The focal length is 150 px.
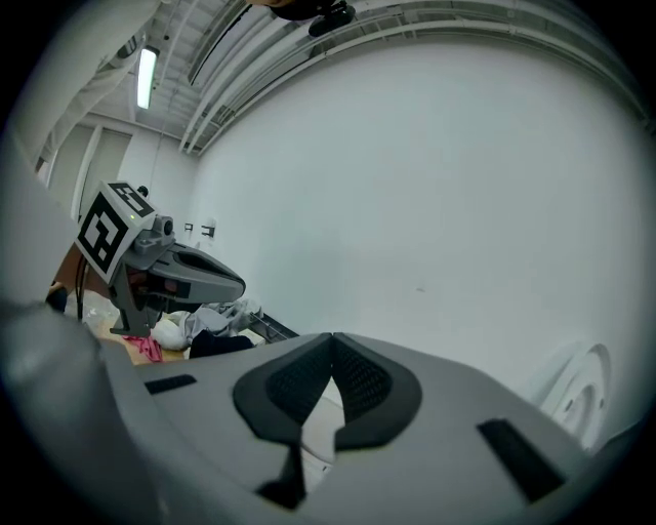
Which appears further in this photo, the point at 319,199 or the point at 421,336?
the point at 319,199

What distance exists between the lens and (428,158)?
1.391 ft

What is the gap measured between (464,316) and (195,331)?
910 mm

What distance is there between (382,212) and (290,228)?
1.423 feet

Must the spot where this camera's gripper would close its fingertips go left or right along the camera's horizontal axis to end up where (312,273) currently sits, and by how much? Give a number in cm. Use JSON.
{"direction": "left", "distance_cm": 7.6}

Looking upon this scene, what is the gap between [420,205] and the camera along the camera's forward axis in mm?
442

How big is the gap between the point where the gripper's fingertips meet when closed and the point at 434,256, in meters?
0.447

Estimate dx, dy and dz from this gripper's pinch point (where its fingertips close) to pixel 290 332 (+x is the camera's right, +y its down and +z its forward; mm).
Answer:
(-188, 294, 571)

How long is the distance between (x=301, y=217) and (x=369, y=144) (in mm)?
432

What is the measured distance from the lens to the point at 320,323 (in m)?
0.609

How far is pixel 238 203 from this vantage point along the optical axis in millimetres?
1051

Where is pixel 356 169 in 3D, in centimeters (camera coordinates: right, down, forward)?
(9.6, -35.6, 56.2)

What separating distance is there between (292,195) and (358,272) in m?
0.509

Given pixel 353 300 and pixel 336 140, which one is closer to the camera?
pixel 353 300

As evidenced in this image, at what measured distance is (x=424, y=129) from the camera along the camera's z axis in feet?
1.389

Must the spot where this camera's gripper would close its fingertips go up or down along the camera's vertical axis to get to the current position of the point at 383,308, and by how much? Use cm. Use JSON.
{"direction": "down", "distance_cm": 10.9}

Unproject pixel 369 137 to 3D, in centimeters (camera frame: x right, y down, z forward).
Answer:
(15.5, -50.3, 53.6)

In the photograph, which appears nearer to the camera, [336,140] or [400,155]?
[400,155]

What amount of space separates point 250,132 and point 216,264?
1642 millimetres

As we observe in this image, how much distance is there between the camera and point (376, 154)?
521 mm

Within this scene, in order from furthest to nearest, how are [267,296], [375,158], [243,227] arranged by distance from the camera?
[243,227], [267,296], [375,158]

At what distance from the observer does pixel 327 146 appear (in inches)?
25.26

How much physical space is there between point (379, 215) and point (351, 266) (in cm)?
20.4

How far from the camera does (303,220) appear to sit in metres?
0.683

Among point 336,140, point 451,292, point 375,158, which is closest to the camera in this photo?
point 451,292

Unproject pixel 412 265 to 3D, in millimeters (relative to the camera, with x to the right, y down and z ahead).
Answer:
(251, 18, 450)

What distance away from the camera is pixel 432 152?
0.417m
